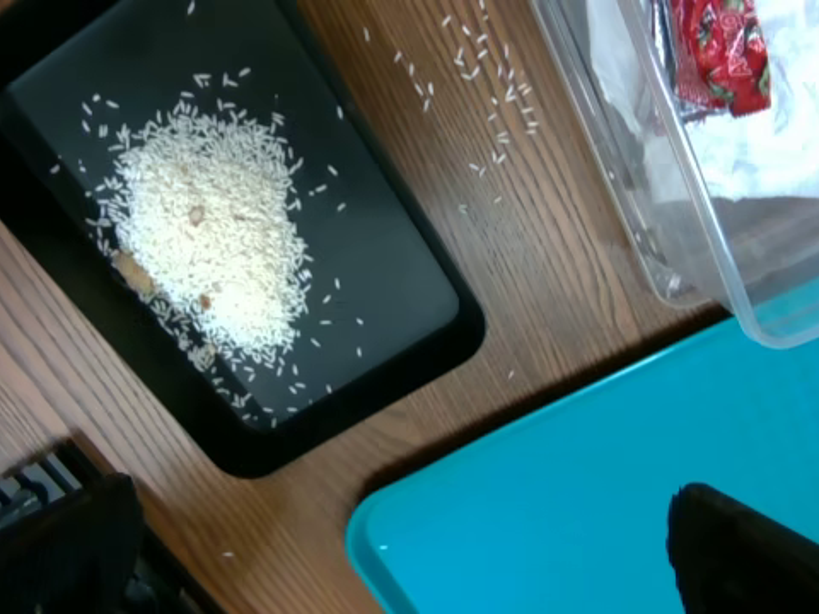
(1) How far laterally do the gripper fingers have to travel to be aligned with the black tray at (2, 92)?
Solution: Left: 0.221 m.
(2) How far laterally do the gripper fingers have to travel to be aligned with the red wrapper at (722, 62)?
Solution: Right: 0.156 m.
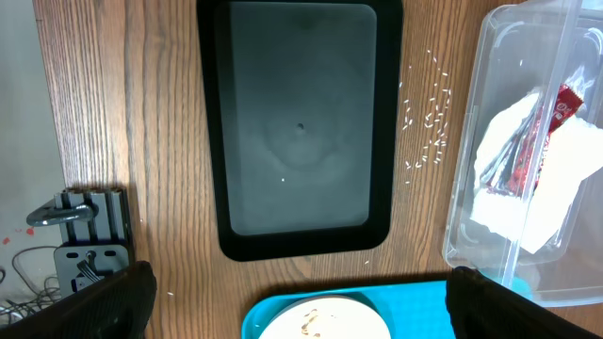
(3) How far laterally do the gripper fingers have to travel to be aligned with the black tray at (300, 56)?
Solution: Left: 0.003 m.
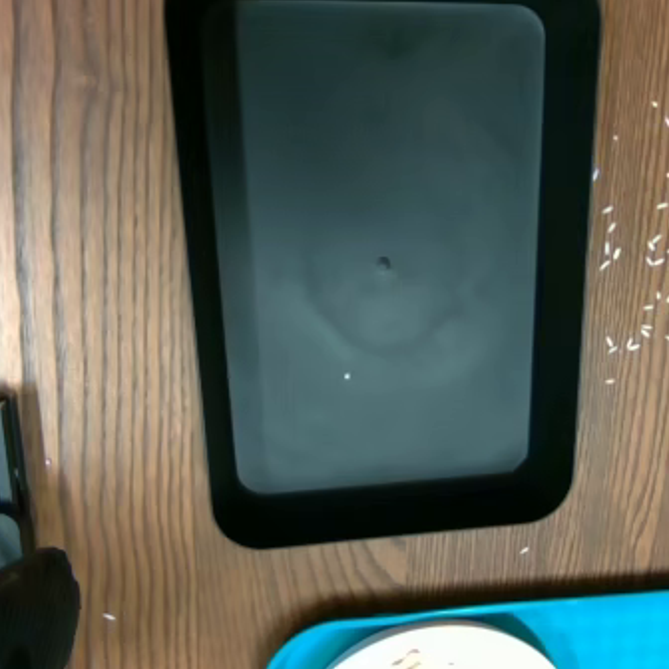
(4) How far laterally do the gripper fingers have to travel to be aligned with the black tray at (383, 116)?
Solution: Left: 0.003 m.
